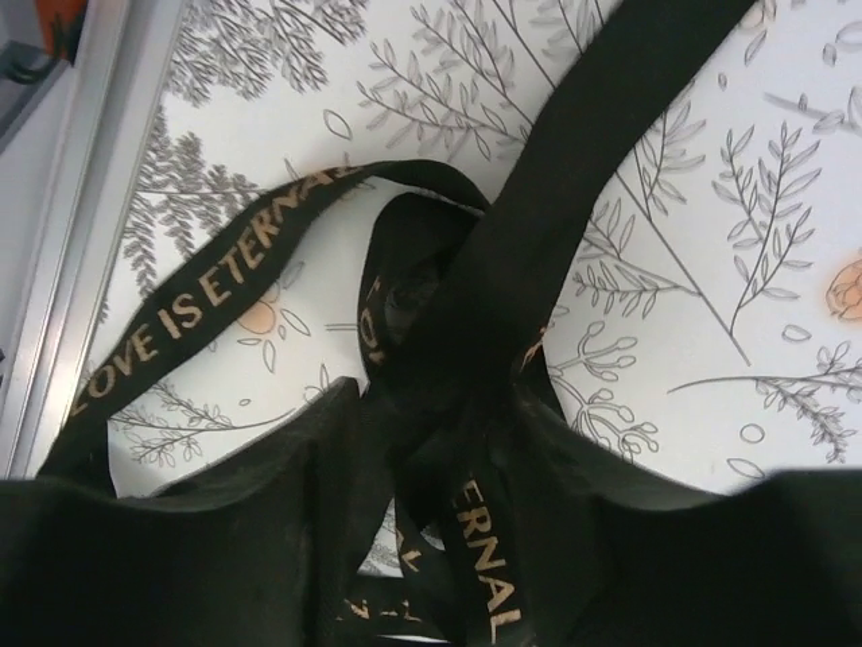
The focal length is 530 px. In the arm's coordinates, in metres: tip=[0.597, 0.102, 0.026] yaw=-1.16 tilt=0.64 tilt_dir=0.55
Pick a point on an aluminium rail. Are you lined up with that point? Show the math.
Aluminium rail: at (68, 243)
Where the gripper would land if lowered straight down: (430, 391)
Offset right in the picture ≈ -0.129 m
Offset up in the picture ≈ 0.039 m
Picture right, in the arm's axes = (cos(yaw), sin(yaw)) = (cos(-1.16), sin(-1.16)) = (0.399, -0.917)
Picture up, in the arm's axes = (-sin(yaw), cos(yaw)) = (0.917, 0.399)
Move = offset right * picture right + offset up * picture up = -0.129 * (0.399, -0.917) + 0.039 * (0.917, 0.399) = (-0.016, 0.134) m
Goal = tip + move = (0.597, 0.102) + (-0.016, 0.134) = (0.581, 0.236) m
Distance to move = sqrt((-0.016)^2 + 0.134^2) = 0.135 m
Lined up (within 0.02 m)? 0.135 >= 0.02, so no
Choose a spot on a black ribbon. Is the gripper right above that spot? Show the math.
Black ribbon: at (202, 297)
Where the gripper would land if lowered straight down: (430, 391)
Offset right in the picture ≈ -0.068 m
Offset up in the picture ≈ 0.025 m
Picture right, in the arm's axes = (cos(yaw), sin(yaw)) = (cos(-1.16), sin(-1.16)) = (0.399, -0.917)
Picture up, in the arm's axes = (-sin(yaw), cos(yaw)) = (0.917, 0.399)
Move = offset right * picture right + offset up * picture up = -0.068 * (0.399, -0.917) + 0.025 * (0.917, 0.399) = (-0.004, 0.072) m
Goal = tip + move = (0.597, 0.102) + (-0.004, 0.072) = (0.593, 0.174) m
Distance to move = sqrt((-0.004)^2 + 0.072^2) = 0.072 m
Lined up (within 0.02 m)? 0.072 >= 0.02, so no
